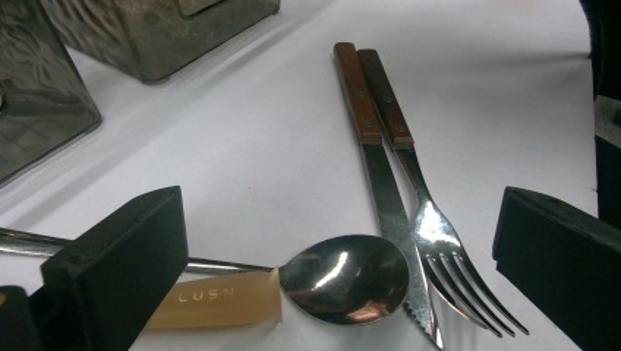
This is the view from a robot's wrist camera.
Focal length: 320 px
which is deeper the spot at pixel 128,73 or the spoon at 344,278 spot at pixel 128,73
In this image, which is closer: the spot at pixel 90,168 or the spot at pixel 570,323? spot at pixel 570,323
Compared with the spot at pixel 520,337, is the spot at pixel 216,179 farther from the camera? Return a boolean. true
